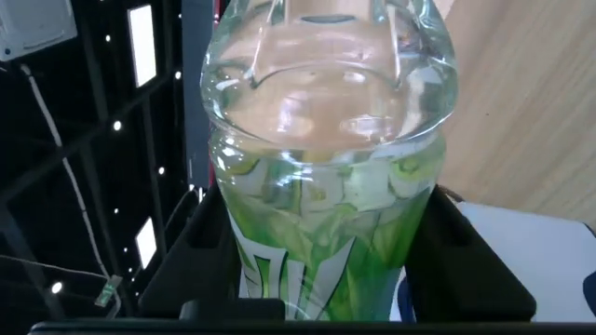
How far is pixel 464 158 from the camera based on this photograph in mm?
278

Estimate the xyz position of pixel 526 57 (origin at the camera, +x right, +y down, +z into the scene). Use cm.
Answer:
(17.1, -8.3, 22.3)

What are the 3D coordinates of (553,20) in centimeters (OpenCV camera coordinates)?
(17.5, -10.1, 20.5)

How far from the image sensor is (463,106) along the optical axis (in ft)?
0.975

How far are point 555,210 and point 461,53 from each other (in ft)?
0.679

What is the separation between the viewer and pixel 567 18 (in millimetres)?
195

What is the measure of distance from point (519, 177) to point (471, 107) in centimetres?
9.7

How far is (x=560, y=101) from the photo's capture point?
18.7 cm

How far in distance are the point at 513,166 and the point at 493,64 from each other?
0.101 metres

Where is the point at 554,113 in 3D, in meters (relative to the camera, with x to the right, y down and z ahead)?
(0.162, -0.034, 0.189)

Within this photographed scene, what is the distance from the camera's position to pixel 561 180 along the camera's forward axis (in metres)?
0.178

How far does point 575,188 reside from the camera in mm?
169

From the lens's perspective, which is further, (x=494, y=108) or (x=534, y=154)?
(x=494, y=108)

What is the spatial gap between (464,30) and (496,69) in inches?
3.76

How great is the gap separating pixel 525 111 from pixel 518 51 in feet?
0.178

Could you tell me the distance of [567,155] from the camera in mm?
176

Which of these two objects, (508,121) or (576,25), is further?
(508,121)

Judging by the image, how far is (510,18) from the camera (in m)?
0.251

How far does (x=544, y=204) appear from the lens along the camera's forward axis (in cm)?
18.7

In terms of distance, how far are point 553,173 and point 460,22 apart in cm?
22.9
